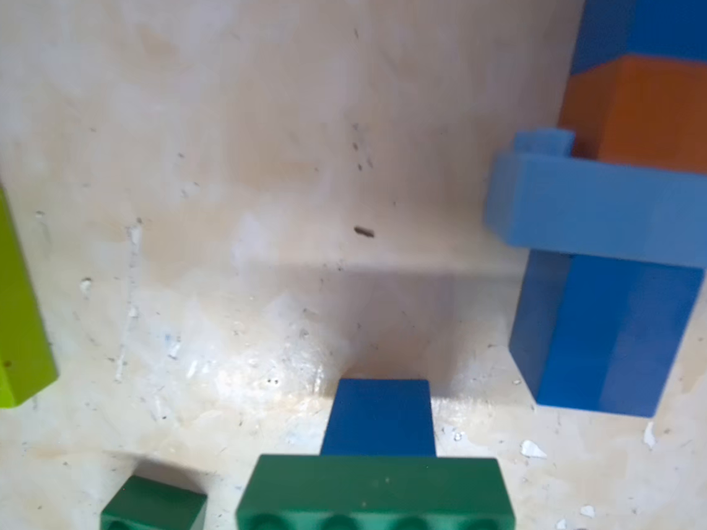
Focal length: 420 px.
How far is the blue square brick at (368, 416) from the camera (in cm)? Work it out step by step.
True span ≈ 3.2 cm
Edges: (329, 416), (432, 418)
Span in pixels = √((432 − 329)² + (418 − 416)²) = 103 px
Distance = focal length × true span / span in pixels = 420 × 3.2 / 103 = 13.0 cm
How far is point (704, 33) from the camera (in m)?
0.082
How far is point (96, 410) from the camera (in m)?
0.158
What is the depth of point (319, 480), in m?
0.102
